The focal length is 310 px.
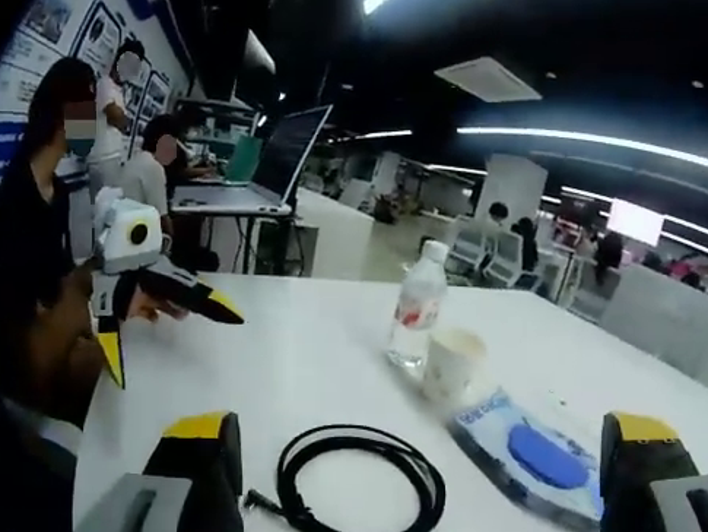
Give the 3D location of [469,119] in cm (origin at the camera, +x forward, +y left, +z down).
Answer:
(444.5, -178.4, -244.9)

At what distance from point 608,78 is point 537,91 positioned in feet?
2.903

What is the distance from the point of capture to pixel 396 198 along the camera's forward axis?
17.887ft

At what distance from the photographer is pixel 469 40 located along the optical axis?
7.772 feet

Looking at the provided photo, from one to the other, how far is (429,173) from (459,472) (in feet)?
18.240

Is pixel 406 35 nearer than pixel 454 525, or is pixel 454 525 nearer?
pixel 454 525

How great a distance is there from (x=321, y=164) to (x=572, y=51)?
4635mm

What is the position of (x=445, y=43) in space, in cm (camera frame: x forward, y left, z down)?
(258.5, -83.7, -239.9)

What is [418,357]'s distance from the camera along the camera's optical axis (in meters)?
0.407

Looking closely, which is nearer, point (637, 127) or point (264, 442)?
point (264, 442)

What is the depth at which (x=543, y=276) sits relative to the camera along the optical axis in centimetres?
312.9

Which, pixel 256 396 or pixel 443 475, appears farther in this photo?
pixel 256 396

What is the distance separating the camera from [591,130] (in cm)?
289.3

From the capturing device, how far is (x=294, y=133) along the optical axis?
0.736 metres

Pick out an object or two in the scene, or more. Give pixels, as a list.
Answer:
- cable [358, 487]

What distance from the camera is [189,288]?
11.98 inches

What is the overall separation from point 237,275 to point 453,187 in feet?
16.720

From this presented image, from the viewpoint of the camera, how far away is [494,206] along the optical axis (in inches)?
130.80
